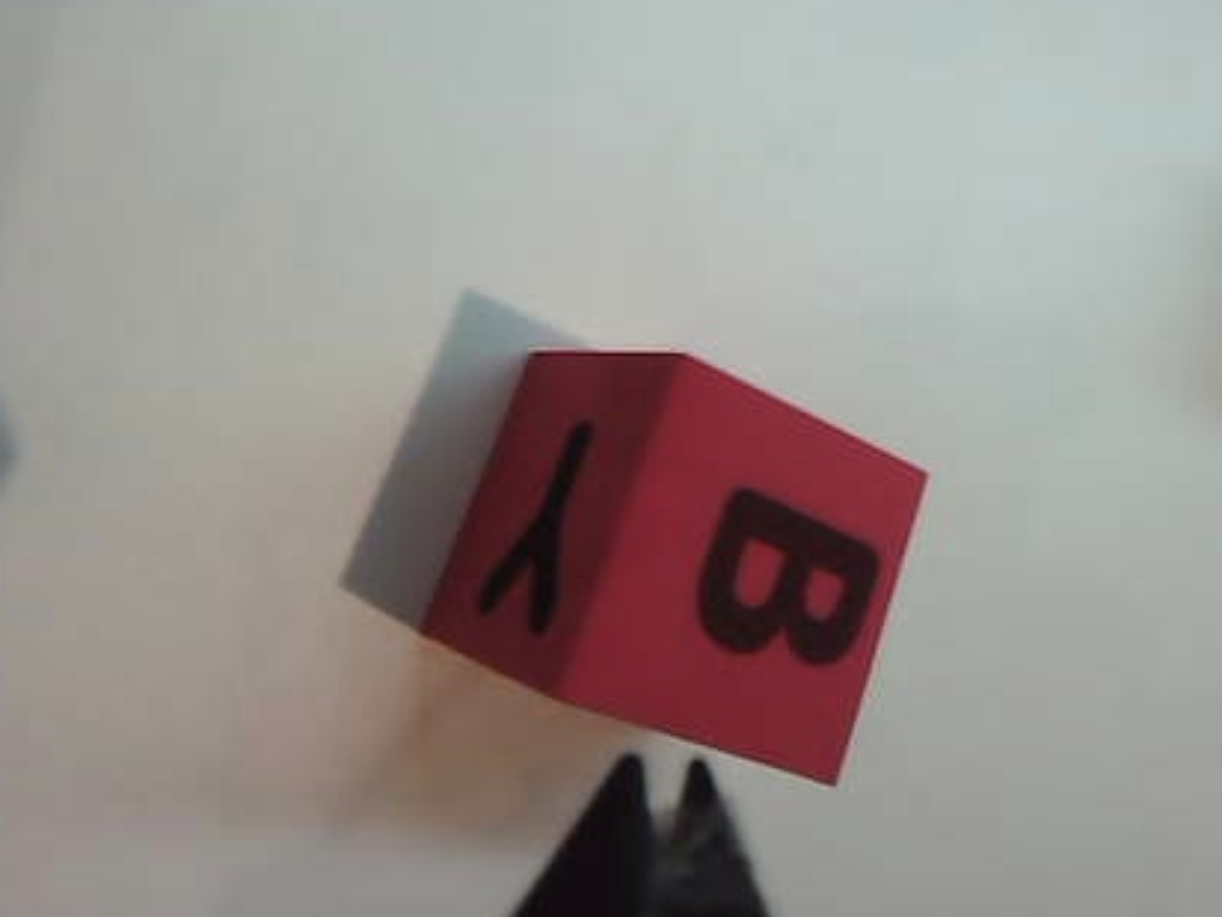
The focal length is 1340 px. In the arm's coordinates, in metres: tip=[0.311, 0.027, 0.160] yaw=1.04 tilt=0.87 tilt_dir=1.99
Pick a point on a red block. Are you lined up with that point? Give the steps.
Red block: at (677, 559)
Where the gripper would land if lowered vertically: (222, 635)
Error right in the image ~ 0.047 m
Error up in the image ~ 0.014 m
Image right, in the arm's axes = (cos(yaw), sin(yaw)) = (cos(1.04), sin(1.04)) = (0.506, 0.862)
Image up, in the arm's axes = (-sin(yaw), cos(yaw)) = (-0.862, 0.506)
Move = error right * image right + error up * image up = 0.047 * (0.506, 0.862) + 0.014 * (-0.862, 0.506) = (0.012, 0.048) m
New position = tip + move = (0.311, 0.027) + (0.012, 0.048) = (0.323, 0.075) m
Distance to move = sqrt(0.012**2 + 0.048**2) = 0.049 m
Lined up (within 0.02 m)? 0.049 >= 0.02, so no
